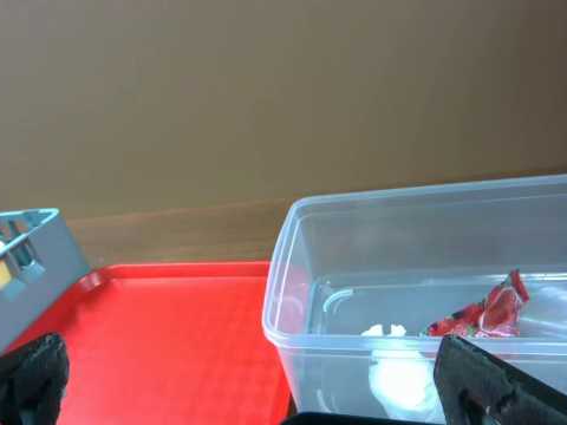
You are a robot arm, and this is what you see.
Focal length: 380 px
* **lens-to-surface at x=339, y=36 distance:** 52.0 centimeters
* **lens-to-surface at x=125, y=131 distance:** 61.7 centimeters
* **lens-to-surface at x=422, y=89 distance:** 54.1 centimeters
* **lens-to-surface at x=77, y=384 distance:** 32.7 centimeters
